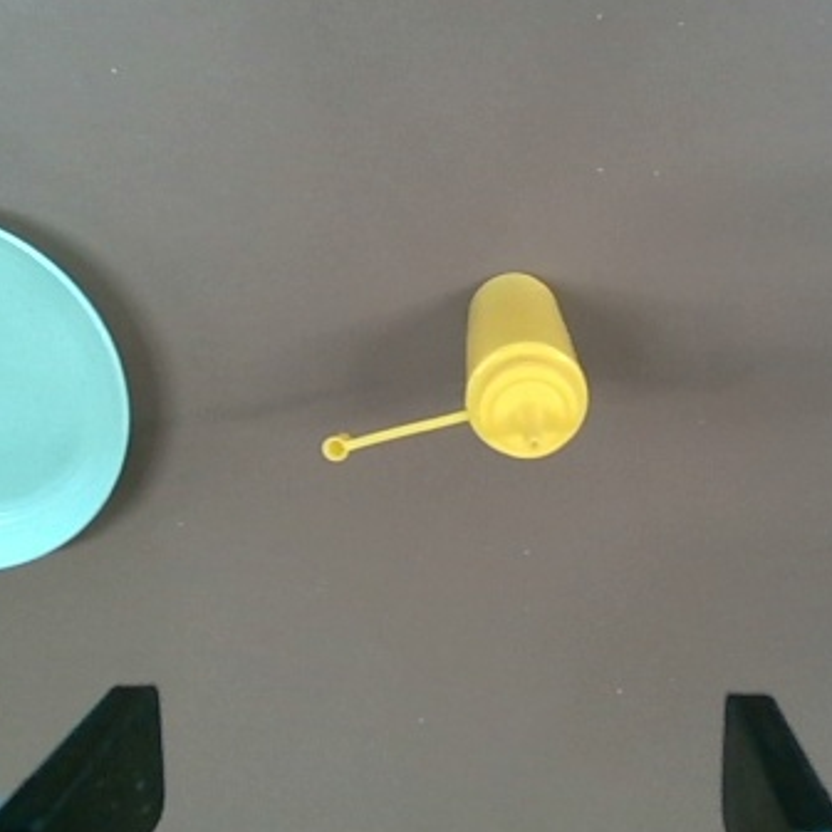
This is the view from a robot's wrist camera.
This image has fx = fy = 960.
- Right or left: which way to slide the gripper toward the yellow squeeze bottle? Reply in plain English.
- Going by the photo, right.
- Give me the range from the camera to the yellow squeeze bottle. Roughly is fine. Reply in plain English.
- Maybe 0.36 m.
